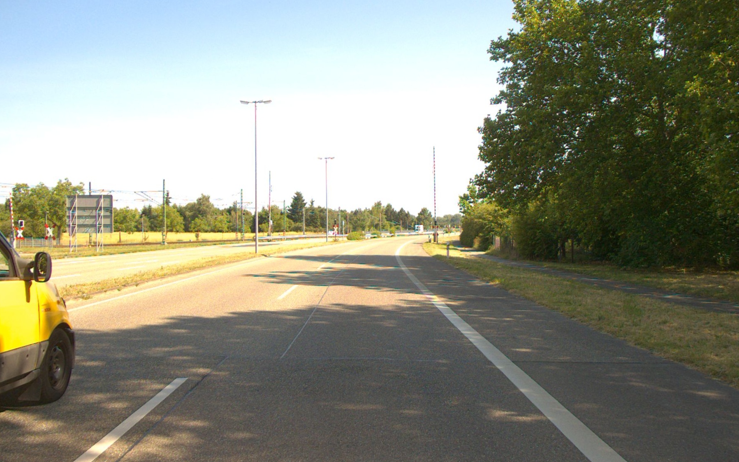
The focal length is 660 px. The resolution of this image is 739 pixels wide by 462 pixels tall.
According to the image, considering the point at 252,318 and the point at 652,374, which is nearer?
the point at 652,374

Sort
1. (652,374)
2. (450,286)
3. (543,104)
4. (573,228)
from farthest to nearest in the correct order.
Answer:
(573,228) → (543,104) → (450,286) → (652,374)

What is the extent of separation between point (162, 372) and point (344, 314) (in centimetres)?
525

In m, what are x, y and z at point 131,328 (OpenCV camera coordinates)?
(-3.70, 1.44, 10.36)

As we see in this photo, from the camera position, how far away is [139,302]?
14087 millimetres

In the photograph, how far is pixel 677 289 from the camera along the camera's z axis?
69.9ft

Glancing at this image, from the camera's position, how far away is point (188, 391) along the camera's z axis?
20.9 feet

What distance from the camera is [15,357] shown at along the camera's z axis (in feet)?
16.7

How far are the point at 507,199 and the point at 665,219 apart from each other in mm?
7753

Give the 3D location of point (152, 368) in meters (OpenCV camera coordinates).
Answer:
(-2.42, 1.46, 7.41)

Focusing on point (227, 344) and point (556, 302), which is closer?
point (227, 344)

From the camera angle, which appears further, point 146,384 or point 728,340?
point 728,340

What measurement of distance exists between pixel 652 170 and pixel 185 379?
2551cm

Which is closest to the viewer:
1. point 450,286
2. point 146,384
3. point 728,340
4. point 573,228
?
point 146,384

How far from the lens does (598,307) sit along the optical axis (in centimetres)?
1382

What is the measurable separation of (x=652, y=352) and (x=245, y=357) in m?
5.28

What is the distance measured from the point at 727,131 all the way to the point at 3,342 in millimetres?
18465

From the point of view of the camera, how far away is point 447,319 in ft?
38.6

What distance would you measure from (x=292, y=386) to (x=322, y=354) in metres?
1.72

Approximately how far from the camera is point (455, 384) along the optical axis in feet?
22.1

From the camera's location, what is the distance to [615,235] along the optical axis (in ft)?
128

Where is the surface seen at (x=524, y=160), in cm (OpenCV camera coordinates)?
(757, -327, 3231)

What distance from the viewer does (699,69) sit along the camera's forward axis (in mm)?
20487
